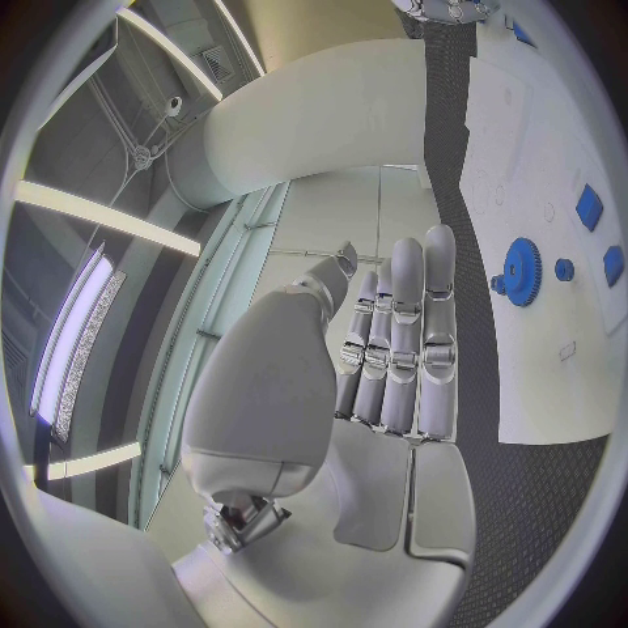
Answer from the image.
Input: i need the depth for the point at (401, 182)
(in cm) Digits only.
Output: 130
Input: So how far away from us is the point at (168, 387) in this picture? (in cm) Digits only.
Output: 135
Input: Estimate the distance between the camera and the point at (172, 330). (in cm) Digits only.
Output: 136
